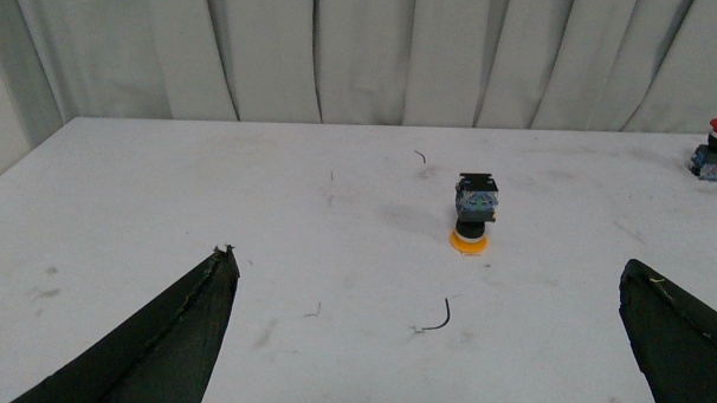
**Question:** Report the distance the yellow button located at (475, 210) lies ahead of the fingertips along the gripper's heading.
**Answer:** 11.2 inches

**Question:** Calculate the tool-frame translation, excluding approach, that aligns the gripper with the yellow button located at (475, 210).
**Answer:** right by 3.3 inches, down by 7.9 inches

